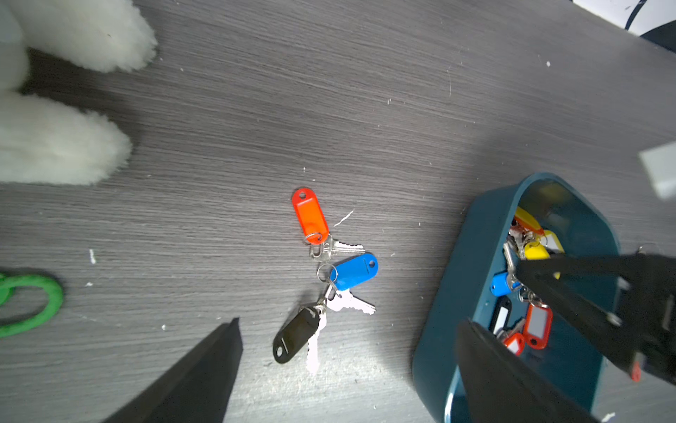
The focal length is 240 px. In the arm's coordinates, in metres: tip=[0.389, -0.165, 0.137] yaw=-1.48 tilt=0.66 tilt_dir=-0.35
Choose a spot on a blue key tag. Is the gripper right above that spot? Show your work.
Blue key tag: at (357, 269)
Where the gripper would land: (300, 281)
Error right in the picture ≈ 0.053 m
Error up in the picture ≈ 0.008 m
Picture right, in the arm's axes = (cos(yaw), sin(yaw)) = (cos(-1.48), sin(-1.48)) = (0.091, -0.996)
Picture up, in the arm's axes = (-sin(yaw), cos(yaw)) = (0.996, 0.091)
Move = error right * picture right + error up * picture up = 0.053 * (0.091, -0.996) + 0.008 * (0.996, 0.091) = (0.013, -0.052) m
New position = tip + move = (0.389, -0.165) + (0.013, -0.052) = (0.402, -0.217) m
Distance to move = sqrt(0.013^2 + (-0.052)^2) = 0.054 m
Lined up (within 0.02 m)? 0.054 >= 0.02, so no
